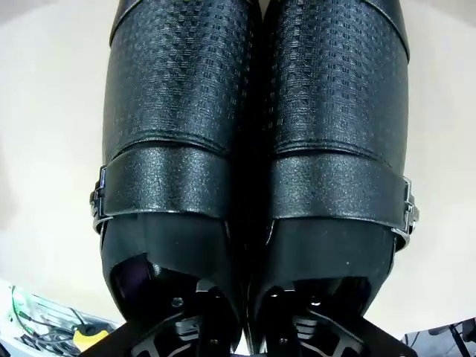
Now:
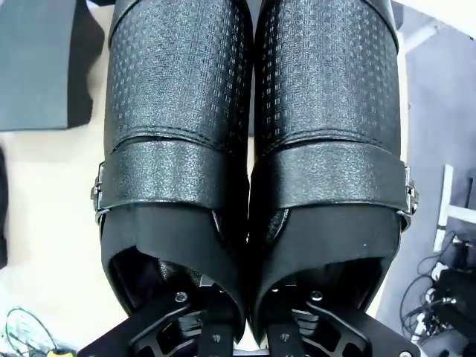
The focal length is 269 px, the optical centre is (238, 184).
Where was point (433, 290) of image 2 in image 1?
out of view
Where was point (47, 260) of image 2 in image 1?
[38, 211]
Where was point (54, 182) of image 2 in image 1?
[37, 34]
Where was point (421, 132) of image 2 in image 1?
out of view
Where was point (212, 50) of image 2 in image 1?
moved
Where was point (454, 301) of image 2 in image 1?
out of view
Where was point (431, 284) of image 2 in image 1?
out of view
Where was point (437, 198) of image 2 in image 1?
out of view
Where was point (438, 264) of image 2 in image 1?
out of view
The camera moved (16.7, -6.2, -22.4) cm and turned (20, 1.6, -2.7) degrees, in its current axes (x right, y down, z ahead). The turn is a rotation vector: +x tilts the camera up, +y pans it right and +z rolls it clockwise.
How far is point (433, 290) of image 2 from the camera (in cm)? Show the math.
Same point in image 1: out of view, so can't triangulate
Estimated depth ≈ 107.9 cm
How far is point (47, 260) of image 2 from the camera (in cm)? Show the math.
Same point in image 1: (38, 211)
Lens distortion: too large to triangulate
Estimated depth ≈ 39.2 cm
